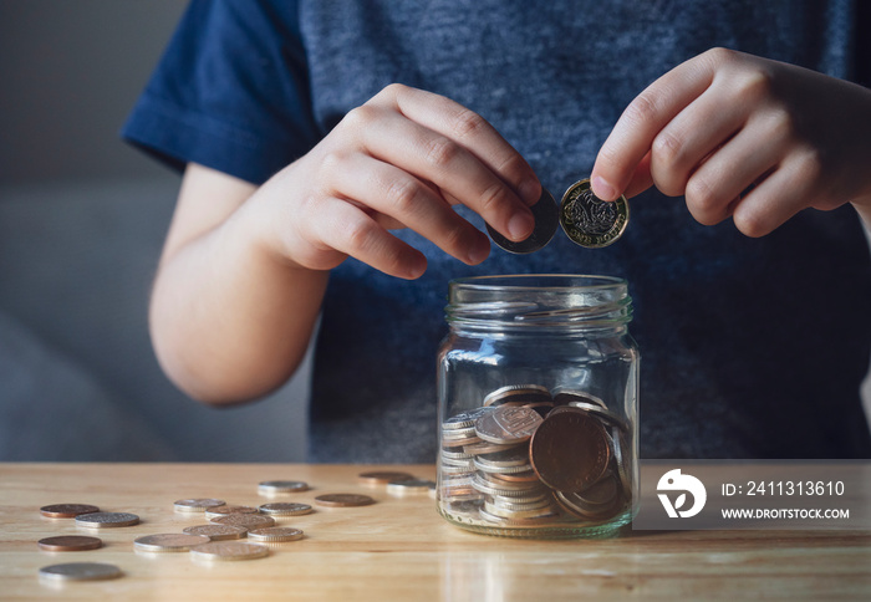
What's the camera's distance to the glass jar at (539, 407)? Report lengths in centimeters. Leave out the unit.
44.0
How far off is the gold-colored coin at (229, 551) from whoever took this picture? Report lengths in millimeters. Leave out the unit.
421
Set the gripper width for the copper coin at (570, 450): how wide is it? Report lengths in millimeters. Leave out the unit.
26
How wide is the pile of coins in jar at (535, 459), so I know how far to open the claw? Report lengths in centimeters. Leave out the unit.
6.1
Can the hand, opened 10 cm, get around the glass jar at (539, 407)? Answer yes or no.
Yes.
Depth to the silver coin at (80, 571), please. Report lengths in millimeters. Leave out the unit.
402
